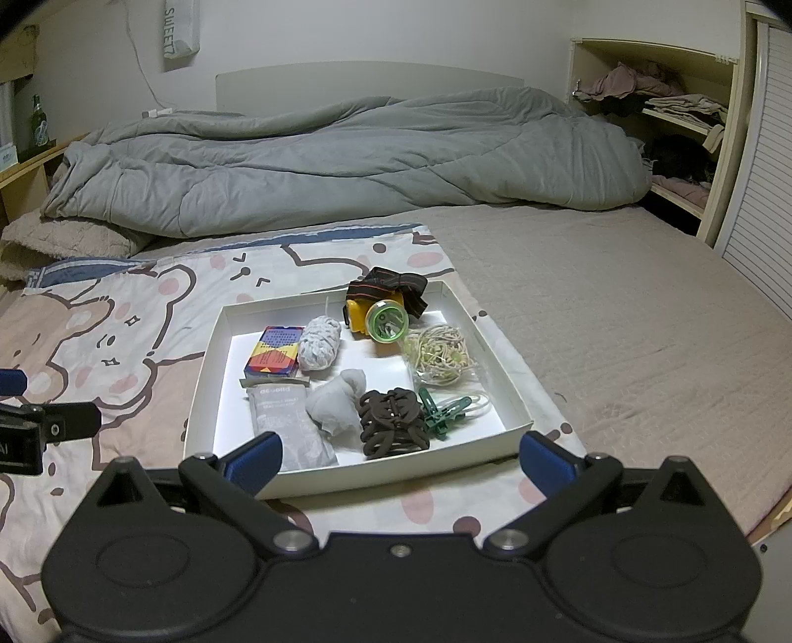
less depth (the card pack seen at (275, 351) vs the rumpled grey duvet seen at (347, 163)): card pack
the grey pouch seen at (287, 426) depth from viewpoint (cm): 34.0
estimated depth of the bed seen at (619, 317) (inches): 21.6
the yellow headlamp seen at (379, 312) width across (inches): 4.0
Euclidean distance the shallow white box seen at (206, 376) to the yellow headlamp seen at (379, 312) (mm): 212
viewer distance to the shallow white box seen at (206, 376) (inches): 14.5
